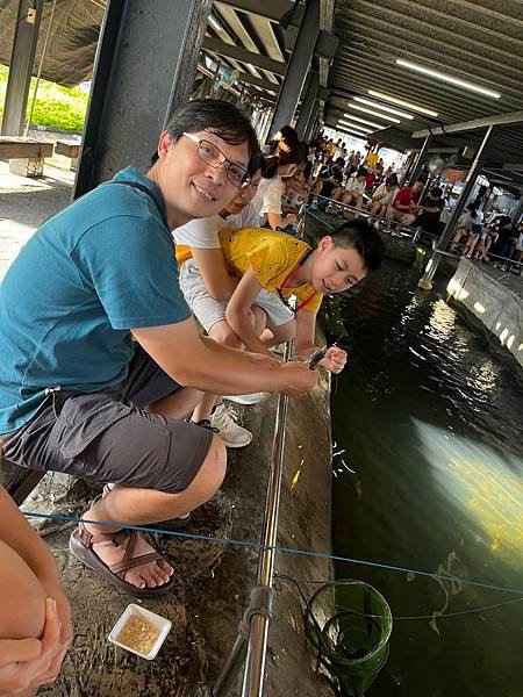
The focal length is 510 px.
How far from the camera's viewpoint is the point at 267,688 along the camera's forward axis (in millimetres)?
1939

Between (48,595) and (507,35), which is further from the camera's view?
(507,35)

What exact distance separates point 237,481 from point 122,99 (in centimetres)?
211

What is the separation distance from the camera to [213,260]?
3.03 metres

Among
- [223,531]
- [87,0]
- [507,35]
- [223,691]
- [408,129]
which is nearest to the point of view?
[223,691]

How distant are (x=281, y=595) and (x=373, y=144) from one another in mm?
34336

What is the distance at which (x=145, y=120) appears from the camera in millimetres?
2699

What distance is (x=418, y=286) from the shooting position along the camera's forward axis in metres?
13.4

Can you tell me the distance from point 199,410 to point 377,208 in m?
15.7

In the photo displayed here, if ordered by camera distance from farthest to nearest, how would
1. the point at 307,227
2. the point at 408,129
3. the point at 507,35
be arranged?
the point at 408,129 > the point at 307,227 > the point at 507,35

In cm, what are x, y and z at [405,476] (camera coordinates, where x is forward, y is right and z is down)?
(486, 136, 121)

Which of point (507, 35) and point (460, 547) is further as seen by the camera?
point (507, 35)

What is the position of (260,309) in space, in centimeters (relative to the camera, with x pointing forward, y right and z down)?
(344, 0, -26)

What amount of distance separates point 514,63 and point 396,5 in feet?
7.11

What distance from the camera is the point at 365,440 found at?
17.3 feet

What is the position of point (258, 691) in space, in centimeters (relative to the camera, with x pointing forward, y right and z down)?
(115, -1, 77)

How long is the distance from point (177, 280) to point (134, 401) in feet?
2.44

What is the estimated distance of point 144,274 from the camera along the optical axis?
1.53 meters

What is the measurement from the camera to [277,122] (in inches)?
373

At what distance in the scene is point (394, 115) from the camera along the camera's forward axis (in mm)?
19562

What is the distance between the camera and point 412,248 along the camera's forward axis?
50.2 feet

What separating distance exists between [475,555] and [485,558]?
0.31 ft

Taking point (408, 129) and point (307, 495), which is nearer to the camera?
point (307, 495)
